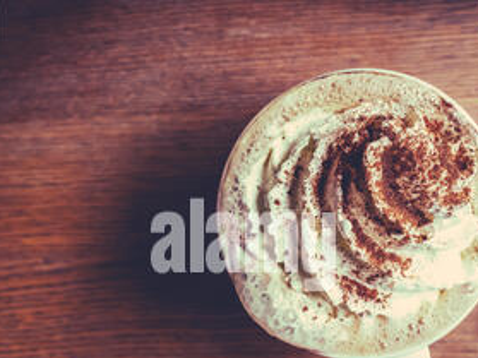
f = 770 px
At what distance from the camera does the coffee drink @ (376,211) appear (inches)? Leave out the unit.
9.0
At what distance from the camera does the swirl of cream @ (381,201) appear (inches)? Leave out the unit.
8.9
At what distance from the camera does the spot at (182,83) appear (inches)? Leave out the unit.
11.5
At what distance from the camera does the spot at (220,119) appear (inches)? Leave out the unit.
11.4
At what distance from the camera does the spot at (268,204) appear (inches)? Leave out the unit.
9.2
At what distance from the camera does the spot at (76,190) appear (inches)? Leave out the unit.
11.5
